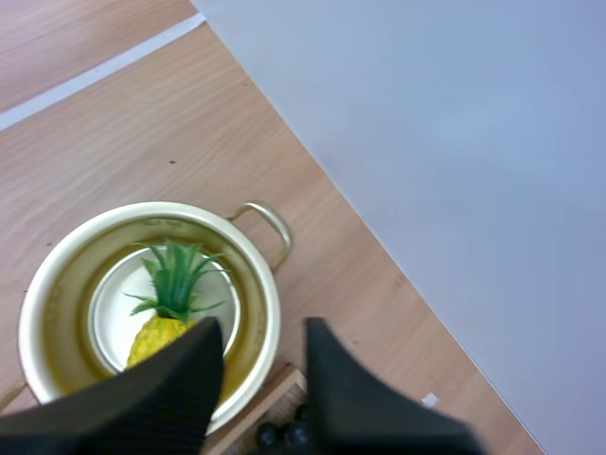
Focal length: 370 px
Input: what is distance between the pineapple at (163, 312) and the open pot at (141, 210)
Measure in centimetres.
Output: 7.5 centimetres.
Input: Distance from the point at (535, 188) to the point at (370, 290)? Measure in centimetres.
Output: 20.1 centimetres.
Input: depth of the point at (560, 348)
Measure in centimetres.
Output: 27.2 centimetres.
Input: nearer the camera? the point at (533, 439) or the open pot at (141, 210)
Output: The open pot at (141, 210).
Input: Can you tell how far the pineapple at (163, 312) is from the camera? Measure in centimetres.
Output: 26.6 centimetres.
